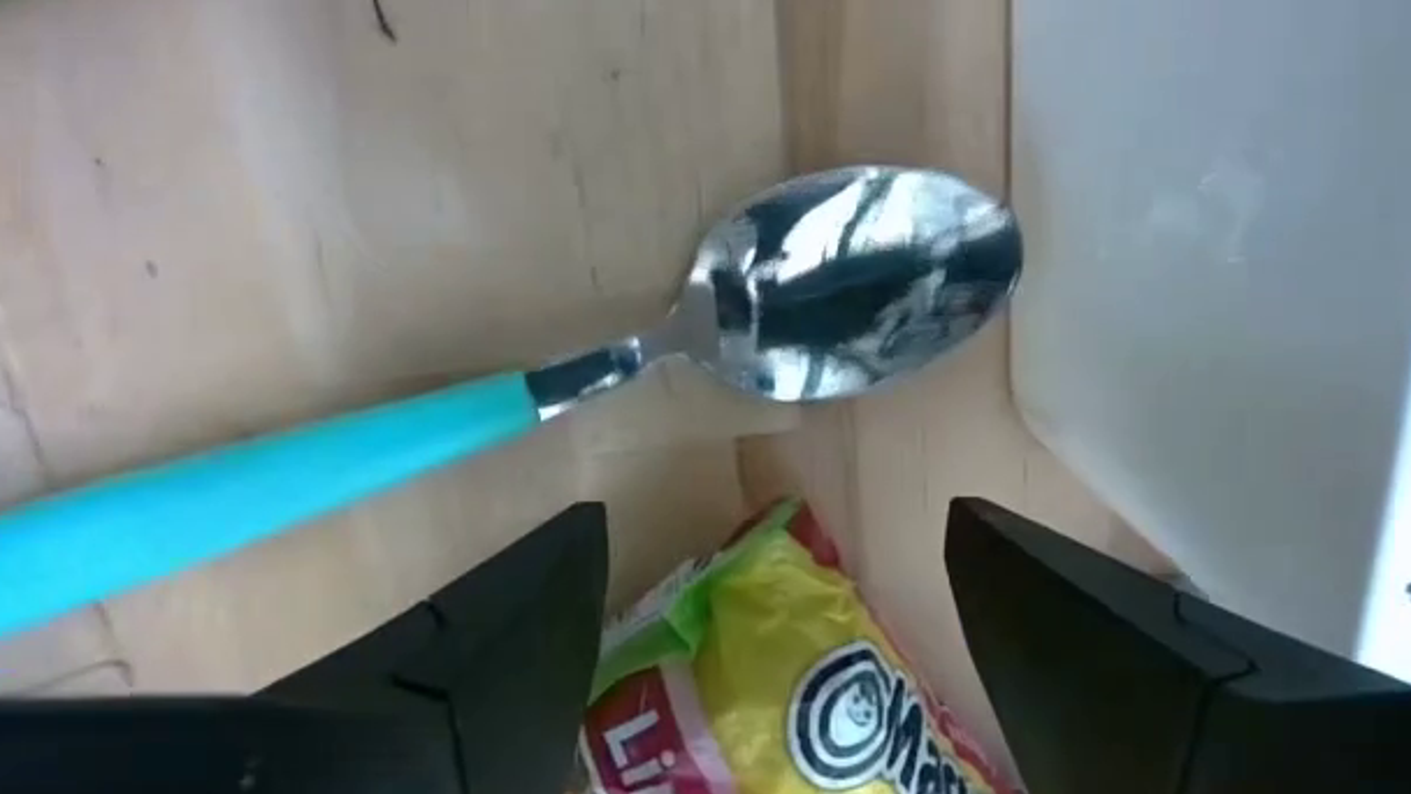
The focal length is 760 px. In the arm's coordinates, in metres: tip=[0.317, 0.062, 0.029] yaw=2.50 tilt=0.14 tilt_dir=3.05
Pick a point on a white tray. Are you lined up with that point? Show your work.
White tray: at (1214, 233)
Going straight down, the gripper lands at: (754, 452)
Gap right in the picture ≈ 0.046 m
Gap up in the picture ≈ 0.043 m
Picture right, in the arm's axes = (cos(yaw), sin(yaw)) = (cos(2.50), sin(2.50)) = (-0.801, 0.598)
Picture up, in the arm's axes = (-sin(yaw), cos(yaw)) = (-0.598, -0.801)
Move = gap right × picture right + gap up × picture up = 0.046 × (-0.801, 0.598) + 0.043 × (-0.598, -0.801) = (-0.063, -0.007) m
Target = tip + move = (0.317, 0.062) + (-0.063, -0.007) = (0.254, 0.055) m
Length of the move = √((-0.063)² + (-0.007)²) = 0.063 m
Lined up (within 0.02 m)? 0.063 ≥ 0.02, so no
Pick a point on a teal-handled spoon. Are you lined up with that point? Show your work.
Teal-handled spoon: at (265, 491)
Going straight down, the gripper lands at: (754, 452)
Gap right in the picture ≈ -0.082 m
Gap up in the picture ≈ 0.003 m
Picture right, in the arm's axes = (cos(yaw), sin(yaw)) = (cos(2.50), sin(2.50)) = (-0.801, 0.598)
Picture up, in the arm's axes = (-sin(yaw), cos(yaw)) = (-0.598, -0.801)
Move = gap right × picture right + gap up × picture up = -0.082 × (-0.801, 0.598) + 0.003 × (-0.598, -0.801) = (0.064, -0.051) m
Target = tip + move = (0.317, 0.062) + (0.064, -0.051) = (0.381, 0.011) m
Length of the move = √(0.064² + (-0.051)²) = 0.082 m
Lined up (within 0.02 m)? 0.082 ≥ 0.02, so no
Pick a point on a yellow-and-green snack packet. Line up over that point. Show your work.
Yellow-and-green snack packet: at (762, 699)
Going straight down, the gripper lands at: (754, 452)
Gap right in the picture ≈ -0.005 m
Gap up in the picture ≈ -0.024 m
Picture right, in the arm's axes = (cos(yaw), sin(yaw)) = (cos(2.50), sin(2.50)) = (-0.801, 0.598)
Picture up, in the arm's axes = (-sin(yaw), cos(yaw)) = (-0.598, -0.801)
Move = gap right × picture right + gap up × picture up = -0.005 × (-0.801, 0.598) + (-0.024) × (-0.598, -0.801) = (0.018, 0.016) m
Target = tip + move = (0.317, 0.062) + (0.018, 0.016) = (0.335, 0.078) m
Length of the move = √(0.018² + 0.016²) = 0.024 m
Lined up before the move (within 0.02 m)? 0.024 ≥ 0.02, so no
